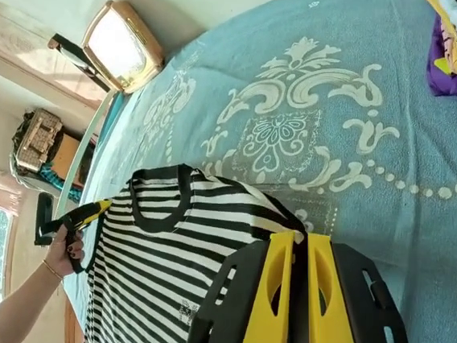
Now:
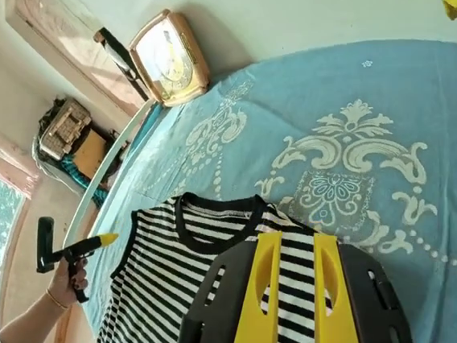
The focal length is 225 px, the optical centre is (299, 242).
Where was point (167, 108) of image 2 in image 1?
[129, 94]
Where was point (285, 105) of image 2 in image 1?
[230, 61]
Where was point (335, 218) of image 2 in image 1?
[279, 162]
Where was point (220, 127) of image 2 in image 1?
[172, 99]
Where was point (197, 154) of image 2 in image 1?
[152, 131]
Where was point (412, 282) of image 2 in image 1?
[373, 222]
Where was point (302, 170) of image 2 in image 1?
[245, 119]
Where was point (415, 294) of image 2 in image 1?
[379, 237]
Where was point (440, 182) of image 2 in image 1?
[400, 101]
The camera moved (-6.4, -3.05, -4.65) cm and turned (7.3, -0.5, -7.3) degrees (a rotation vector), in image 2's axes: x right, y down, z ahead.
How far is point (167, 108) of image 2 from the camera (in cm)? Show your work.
Same point in image 1: (129, 94)
Lens distortion: too large to triangulate
Depth ≈ 89.8 cm
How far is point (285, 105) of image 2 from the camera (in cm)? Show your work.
Same point in image 1: (230, 61)
Lens distortion: too large to triangulate
Depth ≈ 47.8 cm
